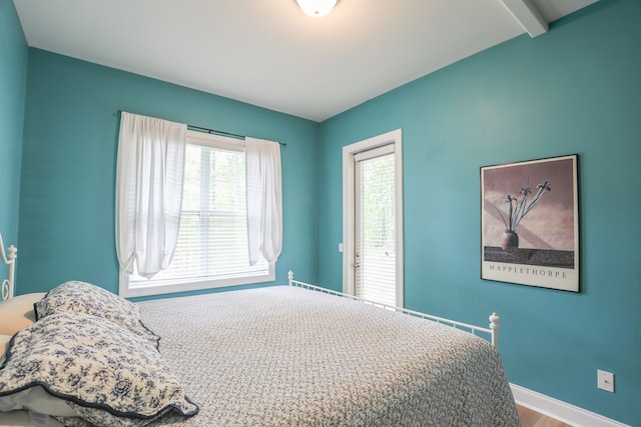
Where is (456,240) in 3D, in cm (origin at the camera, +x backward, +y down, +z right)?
(-259, 22, 113)

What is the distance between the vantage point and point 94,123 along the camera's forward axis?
8.63 feet

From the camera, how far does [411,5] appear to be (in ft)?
6.36

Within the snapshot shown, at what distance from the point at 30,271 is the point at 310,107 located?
116 inches

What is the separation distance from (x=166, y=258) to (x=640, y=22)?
3.71 meters

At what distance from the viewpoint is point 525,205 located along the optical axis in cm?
218

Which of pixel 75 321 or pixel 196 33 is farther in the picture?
pixel 196 33

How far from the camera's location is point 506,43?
2314 mm

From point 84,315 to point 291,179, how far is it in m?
2.87

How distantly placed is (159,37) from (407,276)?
9.27ft

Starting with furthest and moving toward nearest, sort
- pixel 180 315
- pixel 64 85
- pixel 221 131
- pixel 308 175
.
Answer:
pixel 308 175 → pixel 221 131 → pixel 64 85 → pixel 180 315

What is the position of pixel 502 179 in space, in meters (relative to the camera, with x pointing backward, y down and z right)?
(-2.31, -0.25, 1.35)

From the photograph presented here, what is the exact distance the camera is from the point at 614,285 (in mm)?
1838

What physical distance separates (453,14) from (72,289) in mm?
2621

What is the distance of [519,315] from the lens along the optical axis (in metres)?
2.22

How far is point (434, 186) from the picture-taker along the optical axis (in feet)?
9.09

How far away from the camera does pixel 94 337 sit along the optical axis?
922 millimetres

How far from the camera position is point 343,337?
1564mm

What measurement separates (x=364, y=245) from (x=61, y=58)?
3.21m

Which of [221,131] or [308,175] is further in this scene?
[308,175]

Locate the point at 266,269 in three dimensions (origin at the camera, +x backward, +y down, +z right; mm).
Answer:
(-3604, 649, -620)

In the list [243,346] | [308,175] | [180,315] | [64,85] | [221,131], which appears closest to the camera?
[243,346]

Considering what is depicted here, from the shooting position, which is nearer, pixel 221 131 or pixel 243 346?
pixel 243 346
